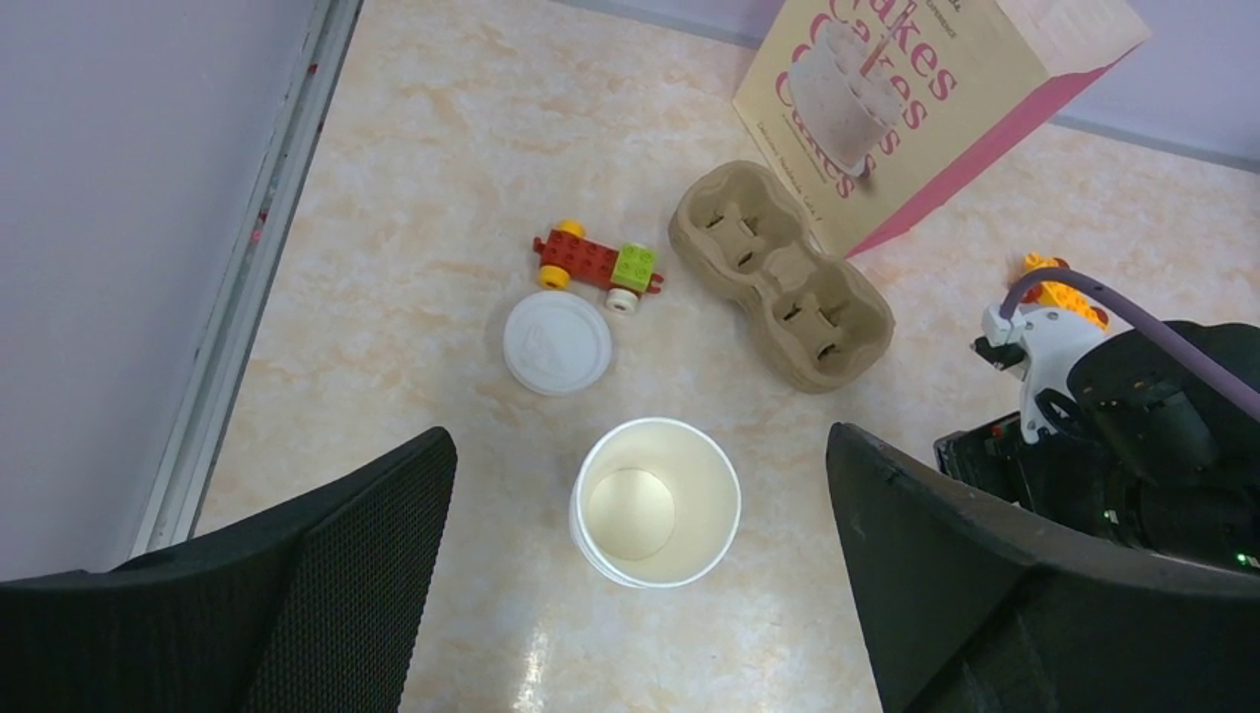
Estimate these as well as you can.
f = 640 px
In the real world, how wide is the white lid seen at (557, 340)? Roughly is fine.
Best guess: 4 inches.

